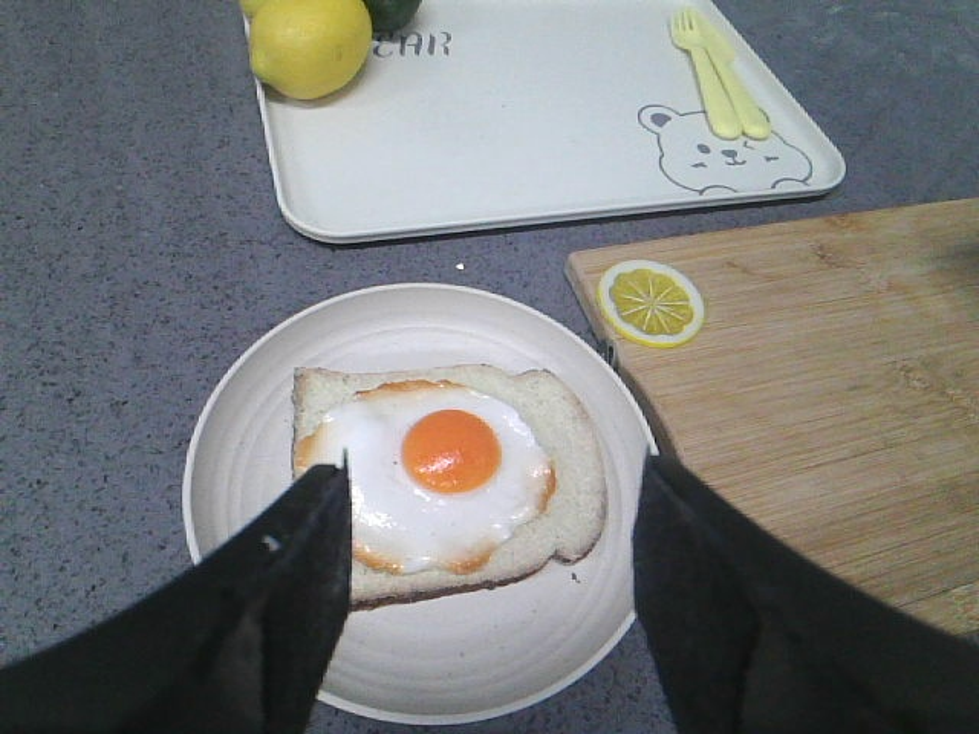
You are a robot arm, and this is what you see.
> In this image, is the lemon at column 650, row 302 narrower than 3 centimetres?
no
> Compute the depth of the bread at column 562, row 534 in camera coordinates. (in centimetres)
31.3
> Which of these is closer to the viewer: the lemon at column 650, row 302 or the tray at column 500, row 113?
lemon
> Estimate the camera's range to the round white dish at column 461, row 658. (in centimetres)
28.9
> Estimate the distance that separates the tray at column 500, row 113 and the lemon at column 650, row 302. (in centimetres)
18.9
